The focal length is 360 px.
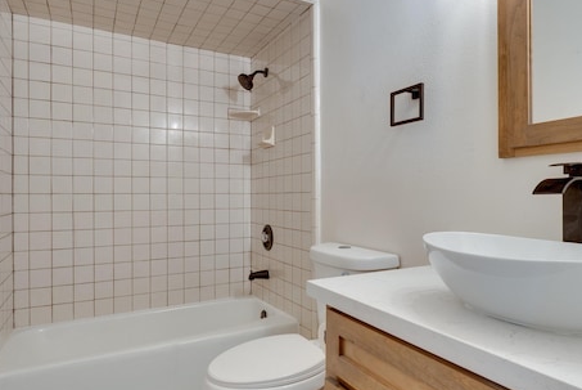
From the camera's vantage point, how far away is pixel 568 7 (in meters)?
0.94

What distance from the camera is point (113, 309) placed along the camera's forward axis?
7.72 feet

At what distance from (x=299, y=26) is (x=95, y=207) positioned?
66.2 inches

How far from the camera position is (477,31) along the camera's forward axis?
1.13m

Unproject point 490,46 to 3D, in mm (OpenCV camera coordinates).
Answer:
(609, -450, 1094)

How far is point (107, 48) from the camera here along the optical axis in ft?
7.71

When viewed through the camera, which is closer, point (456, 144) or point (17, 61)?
point (456, 144)

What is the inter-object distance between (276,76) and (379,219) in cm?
129

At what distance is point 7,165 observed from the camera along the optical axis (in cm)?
202

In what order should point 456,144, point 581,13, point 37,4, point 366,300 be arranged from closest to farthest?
point 366,300, point 581,13, point 456,144, point 37,4

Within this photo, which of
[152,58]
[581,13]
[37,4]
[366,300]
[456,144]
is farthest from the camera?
[152,58]

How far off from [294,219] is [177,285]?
1.00 meters

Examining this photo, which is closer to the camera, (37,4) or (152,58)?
(37,4)

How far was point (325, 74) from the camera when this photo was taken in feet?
6.30

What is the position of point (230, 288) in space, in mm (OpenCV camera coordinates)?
(-446, 698, 2704)

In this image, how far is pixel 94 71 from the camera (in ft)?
7.60

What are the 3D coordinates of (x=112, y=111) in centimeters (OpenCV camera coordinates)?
(-115, -54, 237)

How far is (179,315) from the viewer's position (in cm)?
246

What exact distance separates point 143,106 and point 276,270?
1.41 m

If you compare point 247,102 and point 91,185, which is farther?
point 247,102

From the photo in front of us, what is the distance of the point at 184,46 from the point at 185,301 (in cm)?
178

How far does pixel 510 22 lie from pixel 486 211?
0.55 meters

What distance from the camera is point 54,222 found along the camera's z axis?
2.22m
